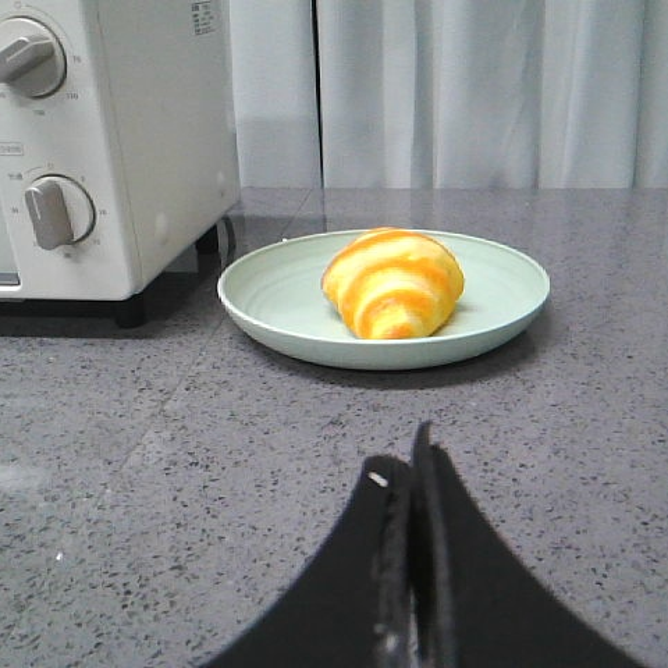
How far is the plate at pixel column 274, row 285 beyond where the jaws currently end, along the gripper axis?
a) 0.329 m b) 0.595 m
a) 0.329 m
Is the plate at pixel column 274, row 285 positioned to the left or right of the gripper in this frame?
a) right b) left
b) left
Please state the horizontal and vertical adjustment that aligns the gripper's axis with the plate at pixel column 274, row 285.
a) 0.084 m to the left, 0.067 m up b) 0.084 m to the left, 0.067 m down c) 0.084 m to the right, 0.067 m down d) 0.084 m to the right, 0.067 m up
b) 0.084 m to the left, 0.067 m down
